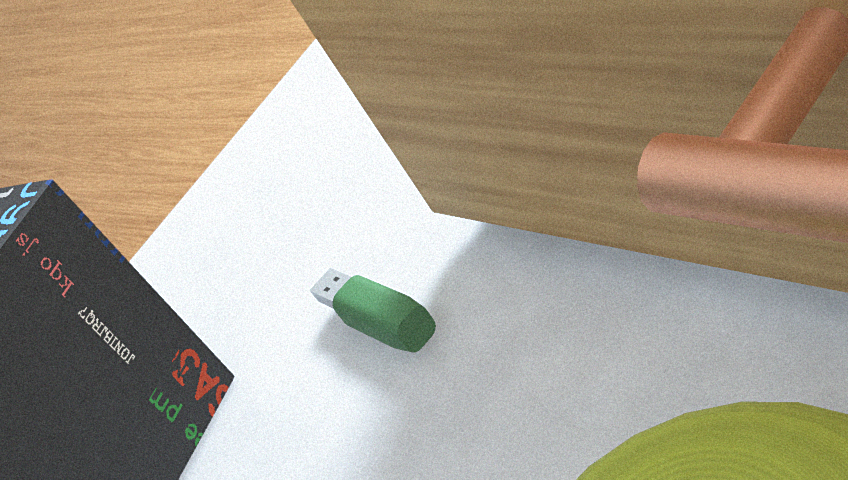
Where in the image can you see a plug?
[376, 310]

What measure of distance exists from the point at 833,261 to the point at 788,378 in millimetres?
25

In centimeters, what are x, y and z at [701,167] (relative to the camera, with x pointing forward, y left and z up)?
(14.3, -3.5, 0.9)

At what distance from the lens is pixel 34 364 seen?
24.2 centimetres

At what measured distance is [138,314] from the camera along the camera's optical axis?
26.6 cm

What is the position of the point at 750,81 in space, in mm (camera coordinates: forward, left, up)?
(175, -50, 24)

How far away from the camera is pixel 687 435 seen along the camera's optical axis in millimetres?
135

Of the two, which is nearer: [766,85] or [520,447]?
[766,85]

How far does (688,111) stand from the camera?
0.19m

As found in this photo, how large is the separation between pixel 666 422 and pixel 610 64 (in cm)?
7.1

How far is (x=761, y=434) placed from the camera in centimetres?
13.0

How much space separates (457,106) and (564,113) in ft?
0.10

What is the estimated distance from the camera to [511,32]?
20.3 centimetres

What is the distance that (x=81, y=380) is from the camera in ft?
0.82

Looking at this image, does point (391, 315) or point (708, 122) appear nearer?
point (708, 122)

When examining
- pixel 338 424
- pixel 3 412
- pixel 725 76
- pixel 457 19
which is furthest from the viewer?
pixel 338 424

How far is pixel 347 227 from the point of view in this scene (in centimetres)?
31.4

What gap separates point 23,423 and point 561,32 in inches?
5.43
